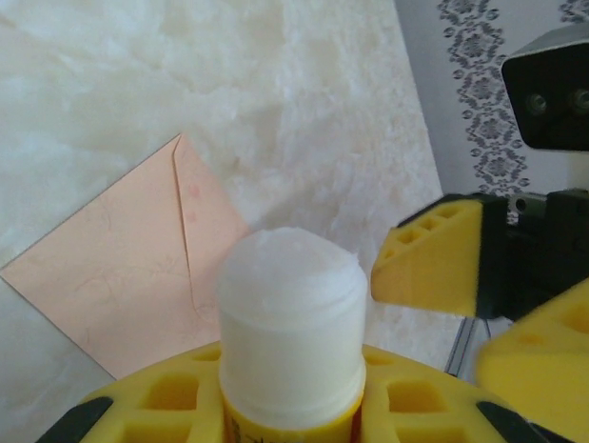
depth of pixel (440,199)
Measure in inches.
Maybe 7.5 inches.
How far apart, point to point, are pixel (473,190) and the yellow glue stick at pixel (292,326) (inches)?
It comes to 24.7 inches.
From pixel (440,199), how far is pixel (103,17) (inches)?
About 7.5 inches, straight-line.
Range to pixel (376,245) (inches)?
The camera is 15.0 inches from pixel (376,245).
